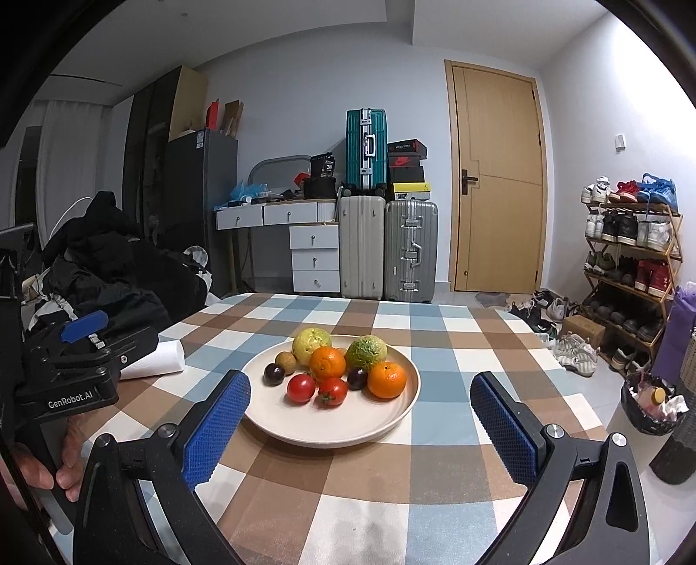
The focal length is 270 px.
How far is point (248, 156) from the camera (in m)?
2.112
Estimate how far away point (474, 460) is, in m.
0.184
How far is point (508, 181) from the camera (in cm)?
193.2
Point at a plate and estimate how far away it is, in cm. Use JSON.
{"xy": [363, 417], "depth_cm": 24.3}
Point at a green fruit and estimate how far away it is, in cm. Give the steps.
Pixel: (312, 338)
Edges: (295, 356), (324, 330)
Size in the image = sqrt((324 - 295)**2 + (356 - 330)**2) = 39 px
Actual size ~ 4.9 cm
Distance = focal length * actual size / size in the image = 270 * 4.9 / 39 = 33.9 cm
